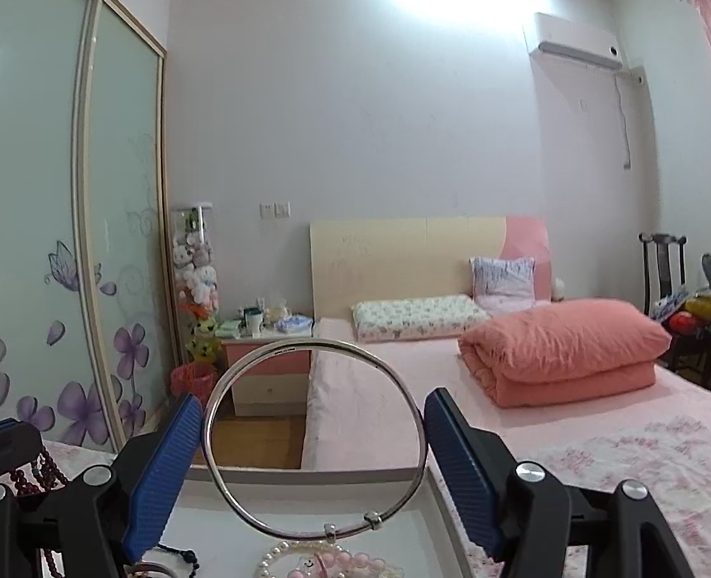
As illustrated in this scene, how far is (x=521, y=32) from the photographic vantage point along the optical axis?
2.115 metres

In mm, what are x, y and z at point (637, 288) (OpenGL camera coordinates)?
(2166, 15, -2406)

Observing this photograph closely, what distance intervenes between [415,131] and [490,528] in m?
2.349

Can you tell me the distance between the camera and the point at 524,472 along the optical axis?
72 mm

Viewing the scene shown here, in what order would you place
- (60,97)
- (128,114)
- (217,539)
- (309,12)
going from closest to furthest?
(217,539) < (60,97) < (128,114) < (309,12)

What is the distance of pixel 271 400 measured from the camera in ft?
6.395

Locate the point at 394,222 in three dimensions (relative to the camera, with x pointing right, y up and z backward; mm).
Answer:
(222, 372, -2175)

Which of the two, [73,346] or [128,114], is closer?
[73,346]

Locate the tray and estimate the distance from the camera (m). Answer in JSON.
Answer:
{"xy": [459, 566], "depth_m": 0.217}

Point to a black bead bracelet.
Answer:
(186,558)

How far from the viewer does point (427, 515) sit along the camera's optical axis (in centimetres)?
29.7

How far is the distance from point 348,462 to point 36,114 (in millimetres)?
1545

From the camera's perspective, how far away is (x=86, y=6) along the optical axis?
3.577 ft

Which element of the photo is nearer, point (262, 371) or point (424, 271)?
point (262, 371)

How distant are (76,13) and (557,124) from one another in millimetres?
2816

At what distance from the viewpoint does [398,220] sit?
2178 millimetres

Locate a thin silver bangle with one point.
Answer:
[316, 442]

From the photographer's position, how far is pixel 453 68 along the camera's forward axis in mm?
2130

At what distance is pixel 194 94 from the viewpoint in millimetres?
2046

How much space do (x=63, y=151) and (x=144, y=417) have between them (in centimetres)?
133.6
